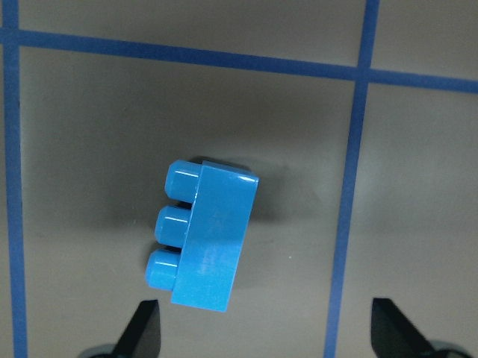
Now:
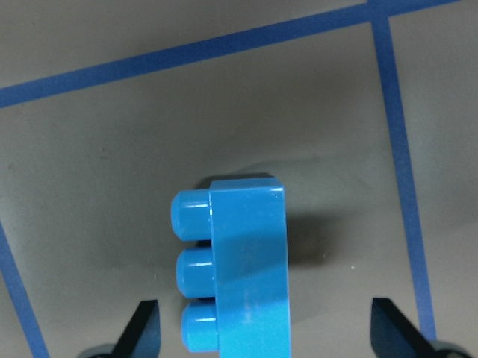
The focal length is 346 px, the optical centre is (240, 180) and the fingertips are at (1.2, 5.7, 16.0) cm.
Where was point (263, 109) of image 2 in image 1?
[258, 118]
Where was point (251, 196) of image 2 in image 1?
[232, 178]
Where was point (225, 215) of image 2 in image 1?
[208, 188]
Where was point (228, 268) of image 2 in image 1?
[198, 229]
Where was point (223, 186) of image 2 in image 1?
[213, 165]
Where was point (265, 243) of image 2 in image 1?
[233, 217]
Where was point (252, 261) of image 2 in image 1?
[219, 228]
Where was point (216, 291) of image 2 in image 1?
[184, 244]
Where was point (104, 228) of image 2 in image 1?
[106, 171]
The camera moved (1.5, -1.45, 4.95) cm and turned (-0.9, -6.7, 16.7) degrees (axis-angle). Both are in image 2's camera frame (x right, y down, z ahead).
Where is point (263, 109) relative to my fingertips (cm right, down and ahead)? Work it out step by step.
Match in image 1: (258, 118)
Lens distortion: small, but the point shifts too little to triangulate reliably
Estimated depth ≈ 18.8 cm
Right of the camera = (x - centre x) * depth / focal length = (263 - 240) * 18.8 / 346 = 1.2 cm
Down from the camera = (y - centre y) * depth / focal length = (109 - 180) * 18.8 / 346 = -3.9 cm
Offset = (right, down, depth) - fingertips = (1.2, -3.9, 18.8) - (1.2, 5.7, 16.0) = (0.0, -9.6, 2.8) cm
Between the fingers? no
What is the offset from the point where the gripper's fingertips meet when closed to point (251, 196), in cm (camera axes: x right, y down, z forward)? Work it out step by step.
Match in image 1: (232, 178)
Lens distortion: small
Corrected for the turn = (232, 178) rotated by (0.9, 6.7, -16.7) degrees = (271, 169)
Parallax in y = 169 - 196 = -27 px
Pixels from centre = 169 - 180 = -11 px
Depth = (focal length * move down - pixels from centre * move ahead) / parallax = (346 * (-1.45) - (-11) * 4.95) / (-27) = (-501.7 - (-54.45)) / (-27) = -447.25 / (-27) = 16.6 cm
Right of the camera = (x - centre x) * depth / focal length = (251 - 240) * 16.6 / 346 = 0.5 cm
Down from the camera = (y - centre y) * depth / focal length = (196 - 180) * 16.6 / 346 = 0.8 cm
Offset = (right, down, depth) - fingertips = (0.5, 0.8, 16.6) - (1.2, 5.7, 16.0) = (-0.7, -4.9, 0.6) cm
Between the fingers? no
